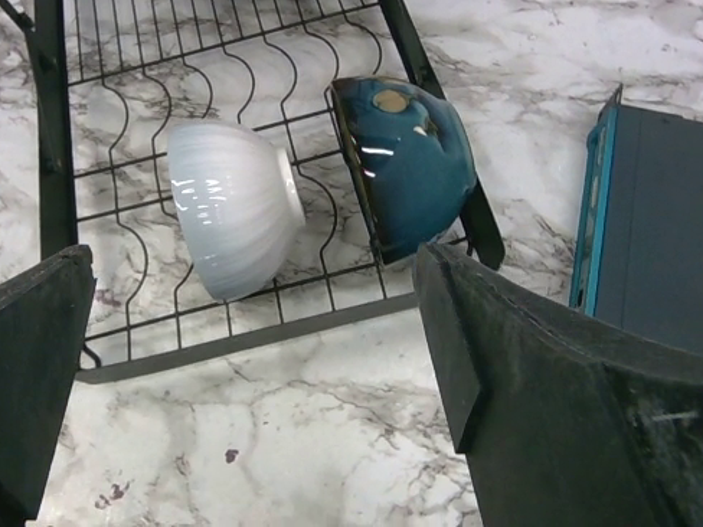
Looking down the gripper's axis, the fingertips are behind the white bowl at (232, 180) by 0.13 metres.
